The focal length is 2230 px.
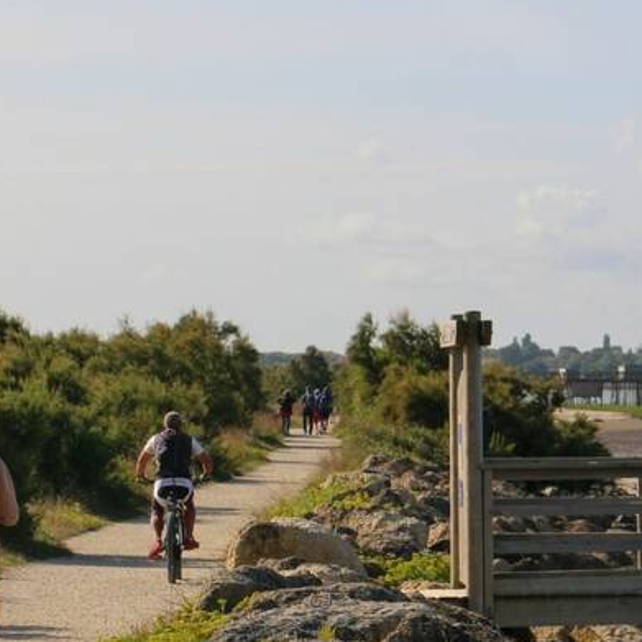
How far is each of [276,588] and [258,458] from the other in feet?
126

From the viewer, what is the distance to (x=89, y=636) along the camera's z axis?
58.5 feet

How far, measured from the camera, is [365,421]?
50.2 meters

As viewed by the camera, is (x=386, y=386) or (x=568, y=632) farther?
(x=386, y=386)

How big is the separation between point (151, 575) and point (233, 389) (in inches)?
1881

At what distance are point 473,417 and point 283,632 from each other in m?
6.25

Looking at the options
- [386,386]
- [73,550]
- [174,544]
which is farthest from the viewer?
[386,386]

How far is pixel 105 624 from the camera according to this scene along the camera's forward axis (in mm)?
18675

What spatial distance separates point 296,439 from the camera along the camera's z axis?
2959 inches

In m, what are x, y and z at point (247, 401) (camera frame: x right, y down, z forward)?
(-2.49, 2.72, 75.17)

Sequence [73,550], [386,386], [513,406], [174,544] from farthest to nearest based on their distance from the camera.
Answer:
[386,386] > [513,406] > [73,550] > [174,544]

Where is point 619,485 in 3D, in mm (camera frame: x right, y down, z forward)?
(6182, 3399, 46351)

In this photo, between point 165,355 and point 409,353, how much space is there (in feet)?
36.3

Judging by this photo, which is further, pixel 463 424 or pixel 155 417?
pixel 155 417

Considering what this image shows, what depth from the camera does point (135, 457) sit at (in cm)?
4231

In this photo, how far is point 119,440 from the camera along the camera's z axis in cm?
4170

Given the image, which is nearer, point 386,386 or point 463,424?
point 463,424

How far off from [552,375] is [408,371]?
15.5 feet

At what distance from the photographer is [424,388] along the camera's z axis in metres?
49.8

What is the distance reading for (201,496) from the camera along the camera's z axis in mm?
38352

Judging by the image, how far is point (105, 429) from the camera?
4148 cm

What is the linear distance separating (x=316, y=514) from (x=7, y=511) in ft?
47.5

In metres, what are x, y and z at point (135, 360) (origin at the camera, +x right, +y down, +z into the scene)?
(-5.43, 1.16, 65.13)
